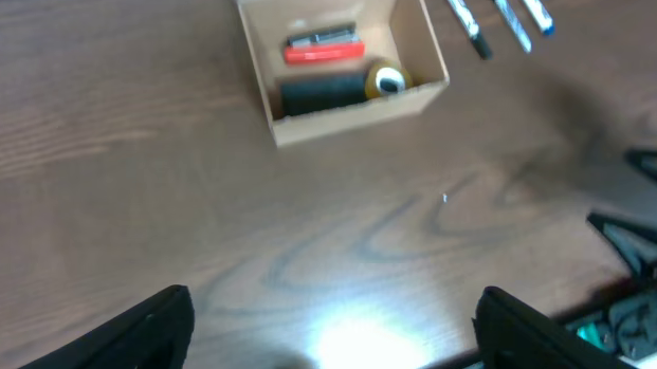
Input: Distance of the point at (113, 305) from camera < 9 in?
[1] Yes
[2] No
Output: [2] No
Input: Quick one: depth of the point at (549, 19)?
[1] 32.8 in
[2] 18.1 in
Output: [2] 18.1 in
Input: Would you say the point at (182, 104) lies more than 40 in from where the camera is?
[1] Yes
[2] No
Output: [2] No
Input: Not the pixel distance, the real one: how far is the point at (546, 154) from the point at (182, 104)?
[1] 8.7 in
[2] 18.9 in
[3] 41.3 in
Output: [2] 18.9 in
Input: Is the point at (363, 289) out past 7 in from the camera?
[1] Yes
[2] No
Output: [1] Yes
